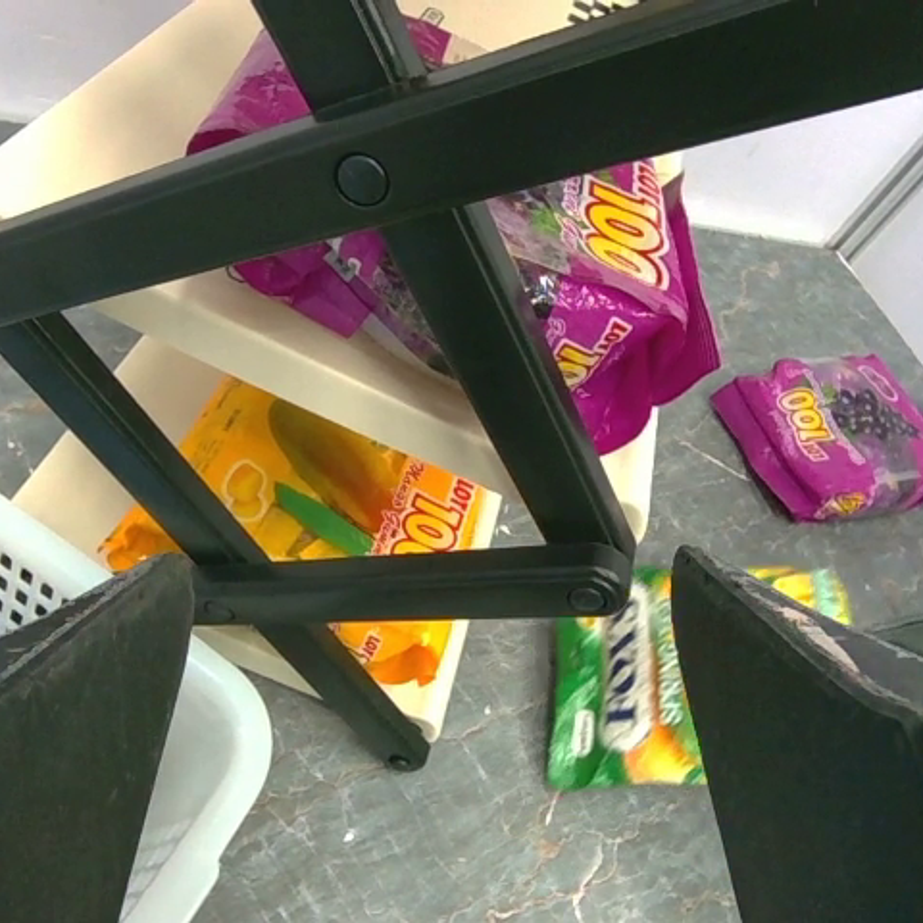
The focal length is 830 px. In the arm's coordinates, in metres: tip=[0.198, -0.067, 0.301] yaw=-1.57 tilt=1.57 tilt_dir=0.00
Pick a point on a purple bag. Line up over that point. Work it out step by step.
Purple bag: pixel (591, 270)
Going straight down, the gripper lands at: (213, 906)
Offset right in the image ≈ 0.052 m
Offset up in the image ≈ 0.115 m
Image right, in the arm's axes = (cos(yaw), sin(yaw)) = (cos(-1.57), sin(-1.57)) = (0.001, -1.000)
Image up, in the arm's axes = (-sin(yaw), cos(yaw)) = (1.000, 0.001)
Move = offset right * image right + offset up * image up = 0.052 * (0.001, -1.000) + 0.115 * (1.000, 0.001) = (0.115, -0.052) m
New position = tip + move = (0.198, -0.067) + (0.115, -0.052) = (0.313, -0.119) m
Distance to move = sqrt(0.115^2 + (-0.052)^2) = 0.126 m
Already lined up (within 0.02 m)? 0.126 >= 0.02, so no
